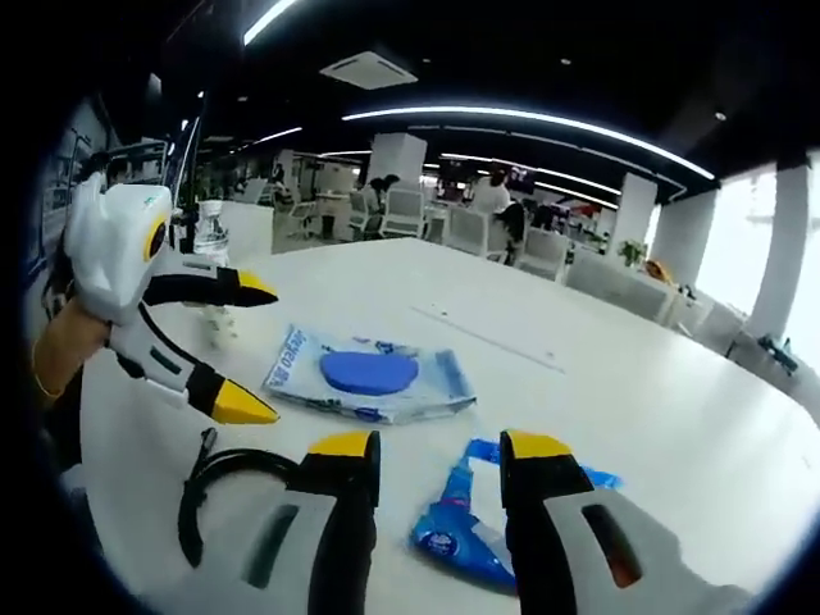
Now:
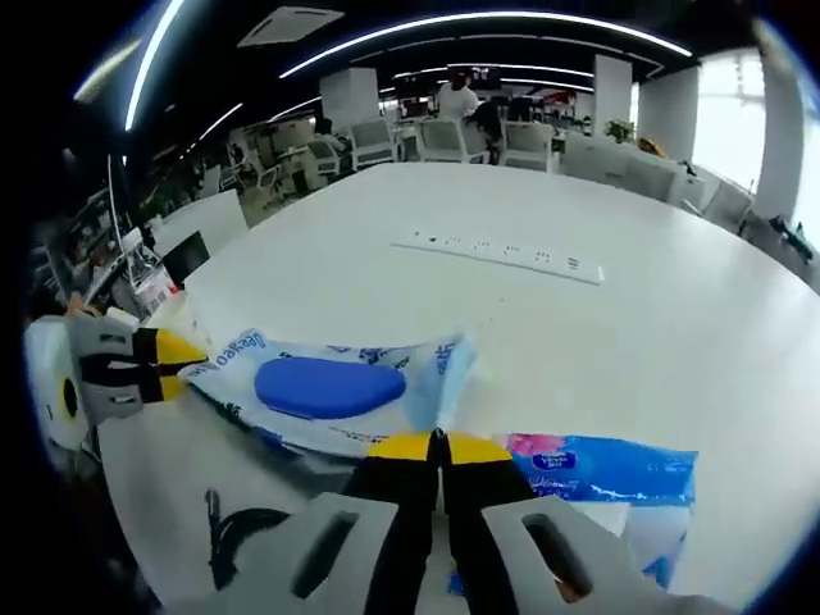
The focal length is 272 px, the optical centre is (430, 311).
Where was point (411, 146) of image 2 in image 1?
[437, 228]
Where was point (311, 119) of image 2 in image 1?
[356, 170]
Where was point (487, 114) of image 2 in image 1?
[515, 215]
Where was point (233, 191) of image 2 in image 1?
[270, 209]
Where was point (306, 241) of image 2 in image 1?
[338, 281]
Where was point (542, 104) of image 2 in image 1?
[567, 215]
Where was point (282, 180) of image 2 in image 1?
[312, 218]
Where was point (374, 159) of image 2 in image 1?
[400, 229]
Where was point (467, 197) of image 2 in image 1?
[479, 288]
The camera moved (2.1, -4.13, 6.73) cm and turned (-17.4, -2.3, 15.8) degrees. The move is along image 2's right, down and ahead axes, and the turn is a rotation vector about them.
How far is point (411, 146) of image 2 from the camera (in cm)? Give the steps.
Match in image 1: (437, 228)
Lens distortion: too large to triangulate
Depth ≈ 239.9 cm
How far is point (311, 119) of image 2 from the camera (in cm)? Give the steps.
Match in image 1: (356, 170)
Lens distortion: too large to triangulate
Depth ≈ 362.3 cm
